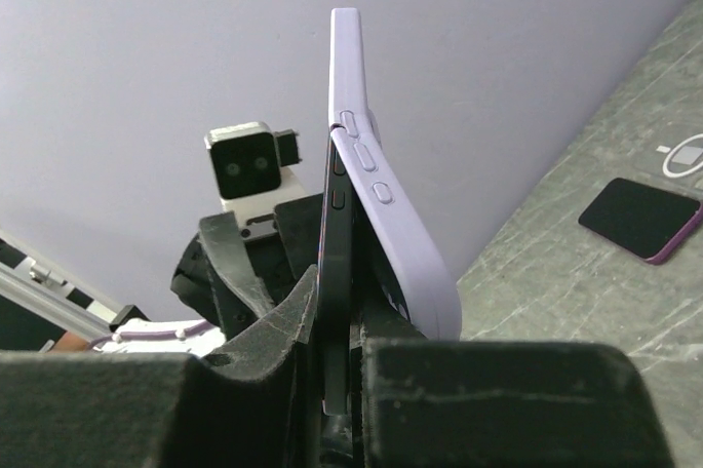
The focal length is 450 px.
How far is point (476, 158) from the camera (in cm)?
71.0
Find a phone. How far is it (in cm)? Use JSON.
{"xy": [639, 216], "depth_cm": 45.2}
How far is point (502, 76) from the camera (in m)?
0.680
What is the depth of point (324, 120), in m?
0.689
